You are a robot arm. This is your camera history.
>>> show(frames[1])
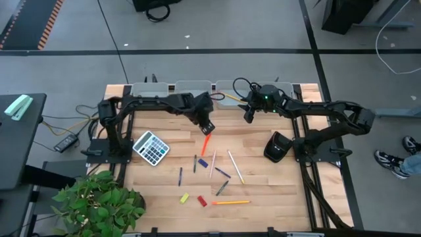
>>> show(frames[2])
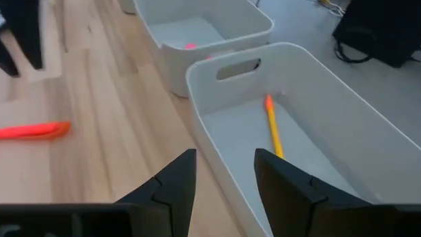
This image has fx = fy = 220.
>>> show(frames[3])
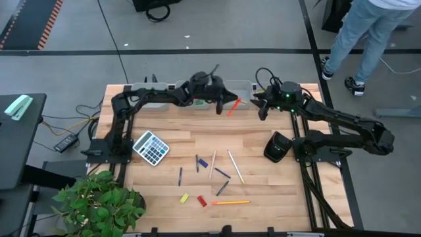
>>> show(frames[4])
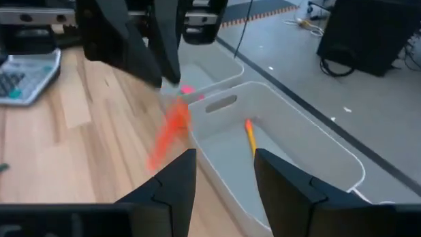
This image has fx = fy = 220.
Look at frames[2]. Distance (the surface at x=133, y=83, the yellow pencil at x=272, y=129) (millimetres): 192
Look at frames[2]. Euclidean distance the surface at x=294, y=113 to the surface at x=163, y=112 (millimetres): 164
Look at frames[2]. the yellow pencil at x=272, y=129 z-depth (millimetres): 256
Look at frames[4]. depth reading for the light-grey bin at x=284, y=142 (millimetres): 340
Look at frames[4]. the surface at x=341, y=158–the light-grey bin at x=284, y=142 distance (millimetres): 93
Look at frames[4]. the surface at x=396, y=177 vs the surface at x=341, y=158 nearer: surface at x=341, y=158
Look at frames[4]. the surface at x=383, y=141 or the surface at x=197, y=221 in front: surface at x=197, y=221
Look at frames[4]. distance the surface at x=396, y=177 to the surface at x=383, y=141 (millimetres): 261
